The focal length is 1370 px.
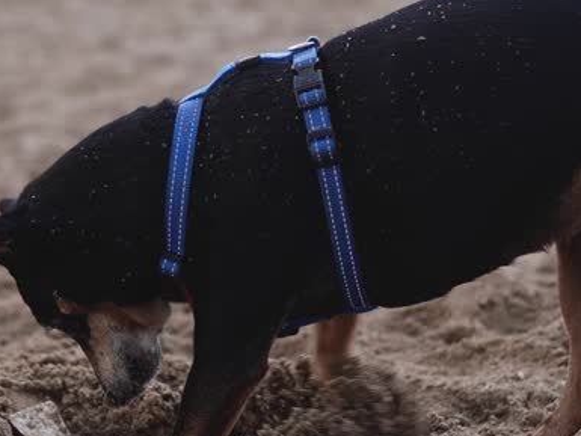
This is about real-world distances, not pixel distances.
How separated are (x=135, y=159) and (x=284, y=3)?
1071cm

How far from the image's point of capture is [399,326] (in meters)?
6.11

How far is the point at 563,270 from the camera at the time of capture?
4.65m

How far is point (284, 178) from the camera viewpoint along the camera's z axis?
3.98 metres

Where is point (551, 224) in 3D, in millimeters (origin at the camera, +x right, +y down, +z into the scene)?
(769, 18, 4090)

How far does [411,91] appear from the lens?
156 inches

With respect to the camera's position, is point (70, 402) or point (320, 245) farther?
point (70, 402)

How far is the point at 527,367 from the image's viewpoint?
542 centimetres

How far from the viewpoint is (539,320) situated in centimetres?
593

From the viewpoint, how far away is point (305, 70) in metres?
4.05

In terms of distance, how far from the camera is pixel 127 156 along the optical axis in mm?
4209

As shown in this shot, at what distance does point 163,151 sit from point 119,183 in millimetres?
168

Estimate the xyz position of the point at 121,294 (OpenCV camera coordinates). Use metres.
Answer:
(-0.53, 0.24, 4.32)

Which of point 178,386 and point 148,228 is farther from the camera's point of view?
point 178,386

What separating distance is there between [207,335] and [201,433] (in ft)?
0.96

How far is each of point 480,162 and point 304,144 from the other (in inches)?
19.9

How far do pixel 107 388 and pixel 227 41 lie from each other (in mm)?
8665

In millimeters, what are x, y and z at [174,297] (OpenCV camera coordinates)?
(-366, 252, 4326)

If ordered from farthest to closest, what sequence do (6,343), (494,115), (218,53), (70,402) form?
(218,53) > (6,343) > (70,402) > (494,115)

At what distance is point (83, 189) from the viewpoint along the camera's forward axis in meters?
4.23

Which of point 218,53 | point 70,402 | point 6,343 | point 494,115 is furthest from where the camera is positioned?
point 218,53

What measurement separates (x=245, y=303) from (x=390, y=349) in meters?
1.95

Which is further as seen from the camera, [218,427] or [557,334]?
[557,334]
